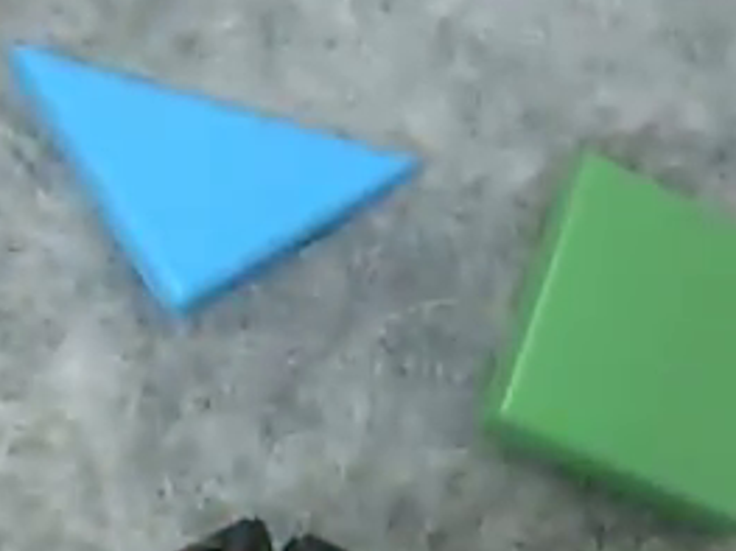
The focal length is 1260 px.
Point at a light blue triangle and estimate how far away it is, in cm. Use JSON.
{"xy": [200, 177], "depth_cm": 14.4}
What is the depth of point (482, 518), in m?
0.153
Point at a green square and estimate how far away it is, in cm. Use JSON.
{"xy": [664, 339], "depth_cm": 15.2}
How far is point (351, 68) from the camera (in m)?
0.160
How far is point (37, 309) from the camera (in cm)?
14.5
